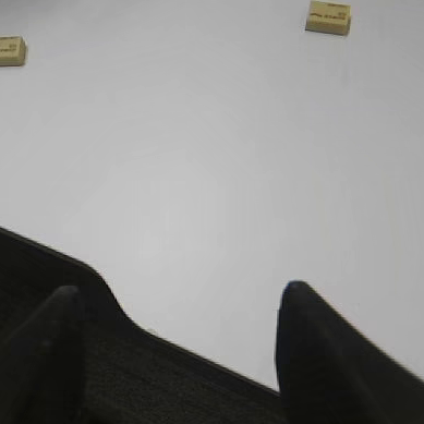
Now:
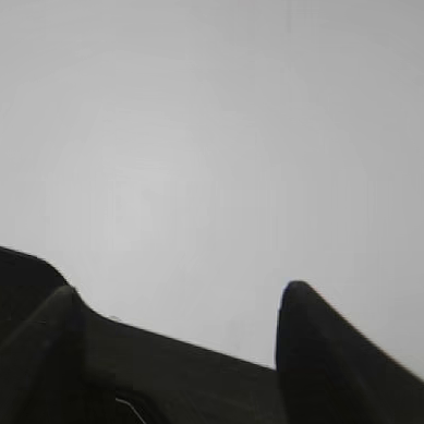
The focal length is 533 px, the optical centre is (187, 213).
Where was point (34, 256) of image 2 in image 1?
[81, 262]
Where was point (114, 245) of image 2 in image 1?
[157, 259]
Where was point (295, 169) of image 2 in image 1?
[341, 209]
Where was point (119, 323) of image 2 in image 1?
[152, 334]
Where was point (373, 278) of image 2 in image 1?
[411, 323]
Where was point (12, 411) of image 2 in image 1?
on the gripper
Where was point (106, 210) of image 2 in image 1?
[153, 226]
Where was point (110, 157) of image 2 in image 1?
[164, 177]
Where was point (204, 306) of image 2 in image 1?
[238, 329]
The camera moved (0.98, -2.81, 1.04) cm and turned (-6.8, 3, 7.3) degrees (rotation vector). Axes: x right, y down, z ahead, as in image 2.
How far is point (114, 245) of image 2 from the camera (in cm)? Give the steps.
Same point in image 1: (157, 259)
Lens distortion: small
Without the rotation = (157, 259) rotated by (6.8, -3, -7.3) degrees = (131, 201)
Shift in y = 201 - 245 = -44 px
Pixels from centre = 201 - 213 = -12 px
Depth = (focal length * move down - pixels from centre * move ahead) / shift = (533 * (-2.81) - (-12) * 1.04) / (-44) = (-1497.73 - (-12.48)) / (-44) = -1485.25 / (-44) = 33.8 cm
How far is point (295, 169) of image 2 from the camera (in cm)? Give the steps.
Same point in image 1: (341, 209)
Lens distortion: small
Without the rotation = (341, 209) rotated by (6.8, -3, -7.3) degrees = (307, 128)
Shift in y = 128 - 169 = -41 px
Pixels from centre = 128 - 213 = -85 px
Depth = (focal length * move down - pixels from centre * move ahead) / shift = (533 * (-2.81) - (-85) * 1.04) / (-41) = (-1497.73 - (-88.4)) / (-41) = -1409.33 / (-41) = 34.4 cm
